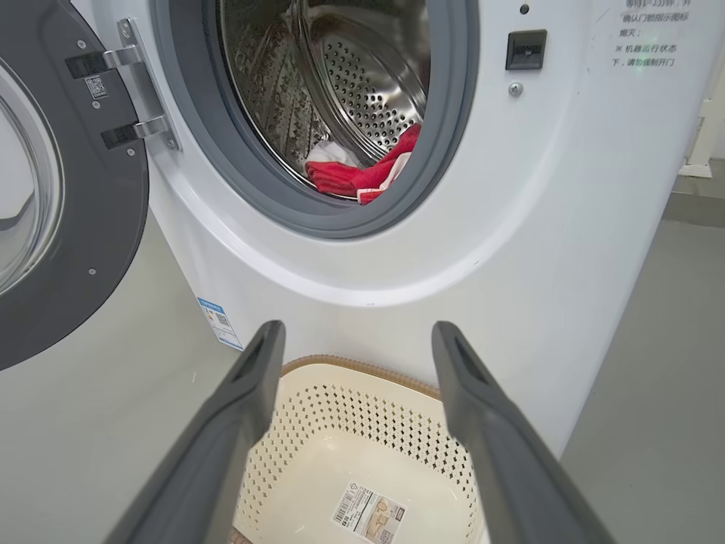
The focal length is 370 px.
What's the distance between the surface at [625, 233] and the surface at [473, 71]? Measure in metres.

0.139 metres

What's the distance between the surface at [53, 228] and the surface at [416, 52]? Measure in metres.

0.540 metres

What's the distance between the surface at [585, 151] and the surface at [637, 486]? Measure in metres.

0.425 metres

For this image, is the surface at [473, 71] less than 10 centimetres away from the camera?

nope

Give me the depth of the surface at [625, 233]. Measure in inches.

9.1 inches

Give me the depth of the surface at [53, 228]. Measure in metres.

0.356 metres

